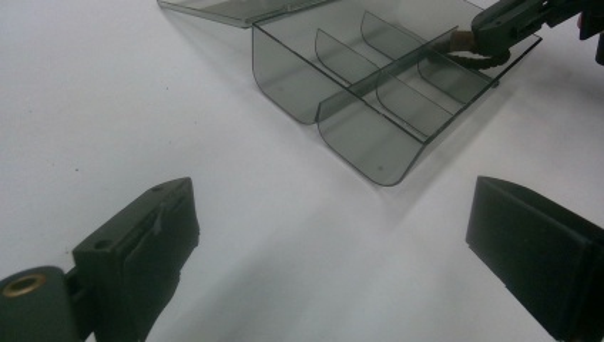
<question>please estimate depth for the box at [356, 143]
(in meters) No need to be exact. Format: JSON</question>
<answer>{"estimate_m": 0.17}</answer>
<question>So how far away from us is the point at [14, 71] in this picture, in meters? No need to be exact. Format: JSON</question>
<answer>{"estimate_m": 0.19}</answer>
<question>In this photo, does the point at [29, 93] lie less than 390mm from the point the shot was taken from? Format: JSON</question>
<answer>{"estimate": true}</answer>
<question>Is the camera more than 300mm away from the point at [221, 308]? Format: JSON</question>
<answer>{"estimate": false}</answer>
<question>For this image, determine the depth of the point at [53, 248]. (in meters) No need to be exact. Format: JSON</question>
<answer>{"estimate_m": 0.13}</answer>
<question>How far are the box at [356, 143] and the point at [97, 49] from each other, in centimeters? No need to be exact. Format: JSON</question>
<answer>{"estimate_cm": 19}</answer>
